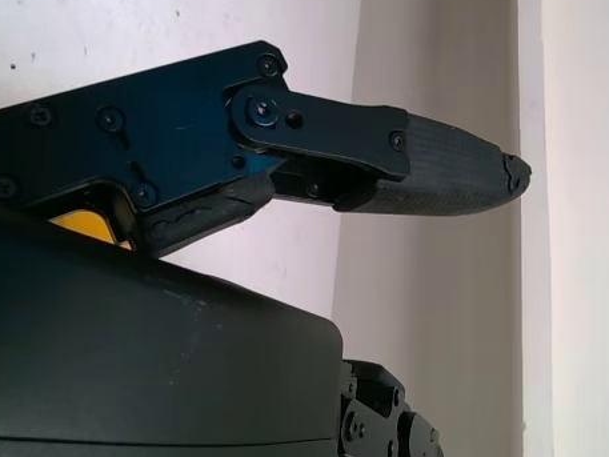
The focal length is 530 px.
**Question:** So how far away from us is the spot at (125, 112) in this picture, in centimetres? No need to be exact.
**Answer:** Roughly 8 centimetres from the viewpoint.

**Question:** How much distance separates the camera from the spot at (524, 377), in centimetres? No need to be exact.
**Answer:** Maybe 47 centimetres.

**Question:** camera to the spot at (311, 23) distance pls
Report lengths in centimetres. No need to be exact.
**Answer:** It's 55 centimetres away.

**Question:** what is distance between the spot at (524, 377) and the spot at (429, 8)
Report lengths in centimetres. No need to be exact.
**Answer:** Around 50 centimetres, point to point.

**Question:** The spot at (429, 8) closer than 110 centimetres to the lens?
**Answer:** Yep

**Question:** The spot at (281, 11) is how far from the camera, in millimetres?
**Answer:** 467 millimetres from the camera.

